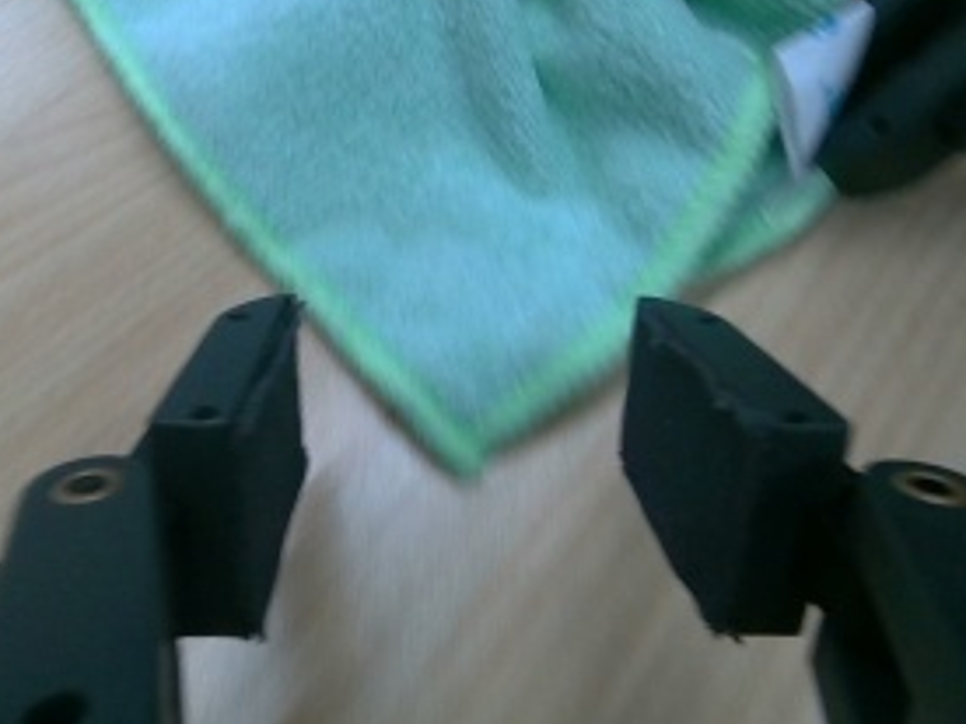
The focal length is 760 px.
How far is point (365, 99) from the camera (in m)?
0.157
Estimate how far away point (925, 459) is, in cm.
13.3
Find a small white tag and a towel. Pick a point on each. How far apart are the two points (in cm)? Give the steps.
Small white tag: pixel (820, 57), depth: about 14.4 cm
Towel: pixel (463, 124), depth: about 15.7 cm
Difference across the image: about 6.8 cm
Depth difference = 15.7 - 14.4 = 1.3 cm
Total distance = sqrt(difference across the image^2 + depth difference^2) = sqrt(6.8^2 + 1.3^2) = 6.9 cm
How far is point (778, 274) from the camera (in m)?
0.149
